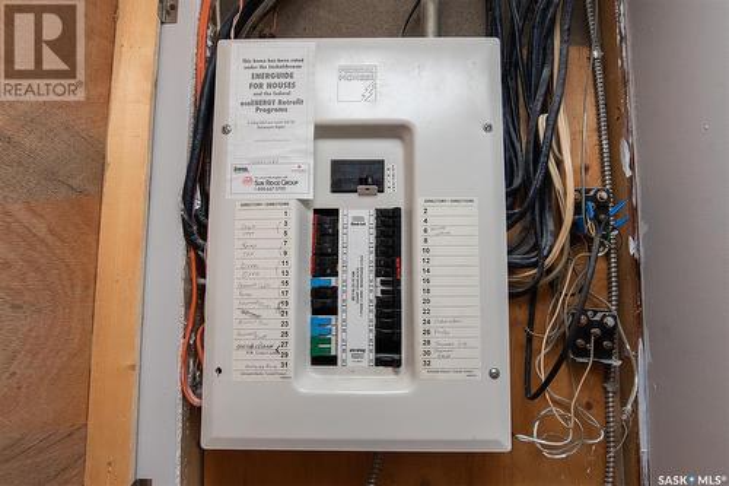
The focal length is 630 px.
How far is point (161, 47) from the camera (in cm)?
87.3
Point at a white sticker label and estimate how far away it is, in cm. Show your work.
Location: (449, 289)
Opposite edges: (448, 199), (451, 378)
Apparent size = √((451 - 448)² + (378 - 199)²) = 179 px
Physical size ≈ 22.7 cm
Distance from the camera = focal length · physical size / apparent size = 630 · 22.7 / 179 = 79.9 cm
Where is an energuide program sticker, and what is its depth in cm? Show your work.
Location: (271, 120)
Opposite edges: (270, 197), (273, 43)
Apparent size = √((273 - 270)² + (197 - 43)²) = 154 px
Physical size ≈ 20.3 cm
Distance from the camera = focal length · physical size / apparent size = 630 · 20.3 / 154 = 83.0 cm
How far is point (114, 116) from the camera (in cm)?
84.7
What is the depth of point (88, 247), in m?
0.83
